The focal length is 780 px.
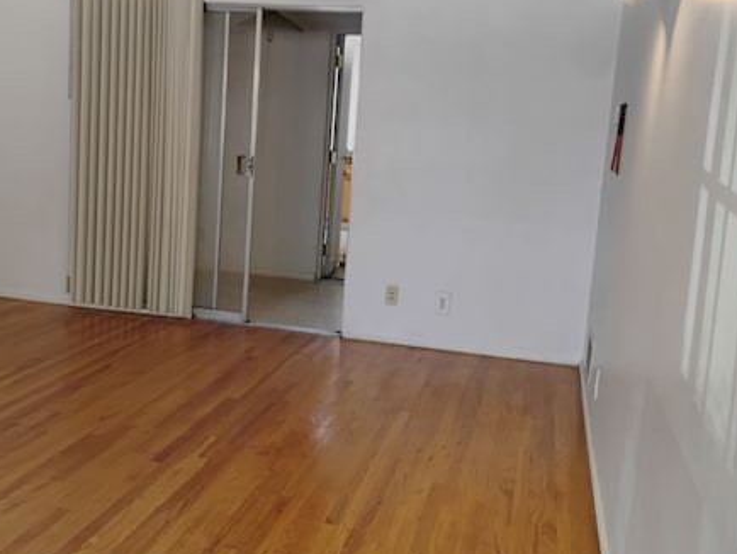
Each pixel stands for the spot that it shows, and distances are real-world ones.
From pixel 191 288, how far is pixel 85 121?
131 centimetres

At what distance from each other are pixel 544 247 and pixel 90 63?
3.13m

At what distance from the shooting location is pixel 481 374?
452 cm

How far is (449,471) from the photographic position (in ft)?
10.4

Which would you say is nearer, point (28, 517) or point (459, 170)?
point (28, 517)

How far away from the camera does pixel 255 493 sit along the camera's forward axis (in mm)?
2826

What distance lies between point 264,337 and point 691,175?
349 cm

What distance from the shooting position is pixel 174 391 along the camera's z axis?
3.83m

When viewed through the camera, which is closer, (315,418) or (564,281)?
(315,418)

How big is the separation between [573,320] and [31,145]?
377cm

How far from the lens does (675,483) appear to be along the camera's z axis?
1.63m

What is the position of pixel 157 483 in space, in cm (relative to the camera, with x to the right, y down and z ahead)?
(-77, 75, 283)

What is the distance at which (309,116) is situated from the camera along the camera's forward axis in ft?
22.0

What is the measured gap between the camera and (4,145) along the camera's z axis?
17.3 feet

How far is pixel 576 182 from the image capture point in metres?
4.65

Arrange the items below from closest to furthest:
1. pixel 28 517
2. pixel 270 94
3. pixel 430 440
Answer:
pixel 28 517
pixel 430 440
pixel 270 94

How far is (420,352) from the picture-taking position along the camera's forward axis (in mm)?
4870

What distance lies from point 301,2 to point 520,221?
1914 millimetres

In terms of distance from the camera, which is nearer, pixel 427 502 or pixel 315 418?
pixel 427 502

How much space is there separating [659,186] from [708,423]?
1.08 meters

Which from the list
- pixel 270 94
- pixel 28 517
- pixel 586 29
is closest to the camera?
pixel 28 517

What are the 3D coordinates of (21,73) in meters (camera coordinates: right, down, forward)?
(-2.38, -1.39, 5.18)

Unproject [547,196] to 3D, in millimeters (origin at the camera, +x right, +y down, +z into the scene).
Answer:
(1062, -482, 4693)
